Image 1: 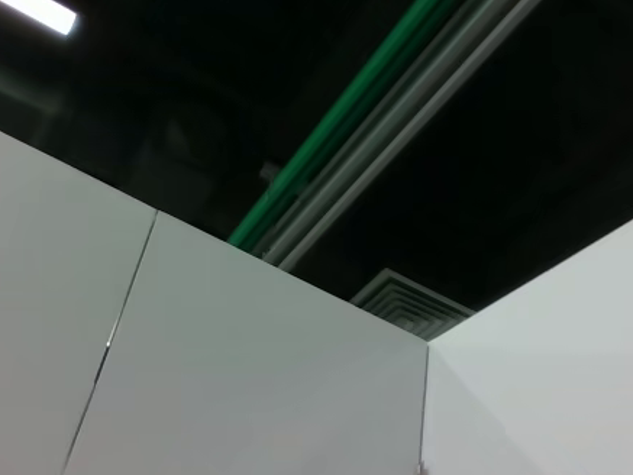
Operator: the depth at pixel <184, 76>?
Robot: 2.75 metres
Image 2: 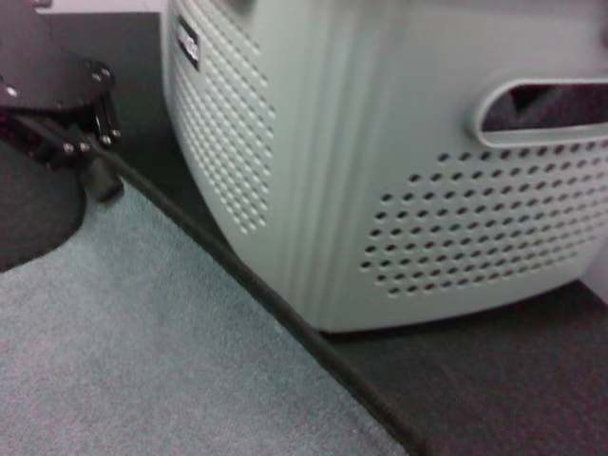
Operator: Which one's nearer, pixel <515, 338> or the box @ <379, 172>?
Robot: the box @ <379, 172>
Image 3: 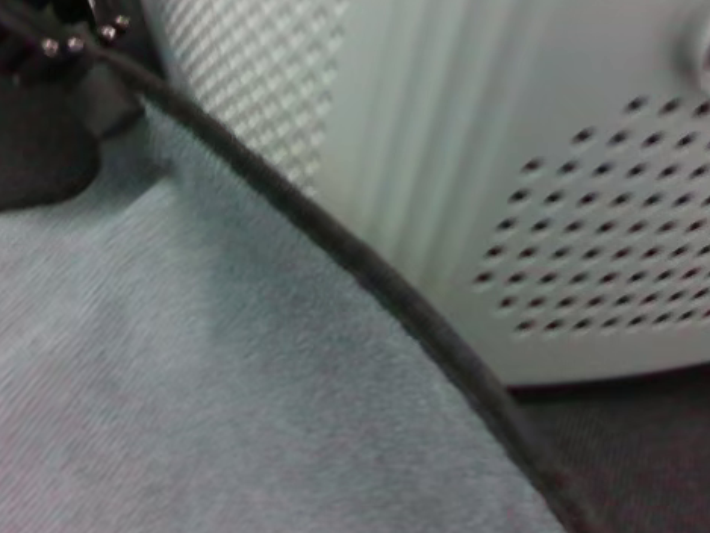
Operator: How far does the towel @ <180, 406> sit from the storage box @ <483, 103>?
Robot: 0.13 metres
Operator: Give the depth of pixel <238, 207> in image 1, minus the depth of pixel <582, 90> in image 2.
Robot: 2.86 metres
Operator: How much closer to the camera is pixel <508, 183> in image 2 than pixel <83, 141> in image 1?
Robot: 2.71 metres
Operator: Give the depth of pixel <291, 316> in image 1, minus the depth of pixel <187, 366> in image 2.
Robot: 0.75 metres
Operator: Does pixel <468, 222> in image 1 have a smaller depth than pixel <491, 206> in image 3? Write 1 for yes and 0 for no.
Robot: 0
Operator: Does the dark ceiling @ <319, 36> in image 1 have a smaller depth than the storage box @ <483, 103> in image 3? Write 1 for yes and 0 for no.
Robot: 0
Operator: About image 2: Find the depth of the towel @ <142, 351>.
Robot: 0.29 metres
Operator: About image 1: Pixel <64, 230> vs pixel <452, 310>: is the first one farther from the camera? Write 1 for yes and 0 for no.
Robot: 0
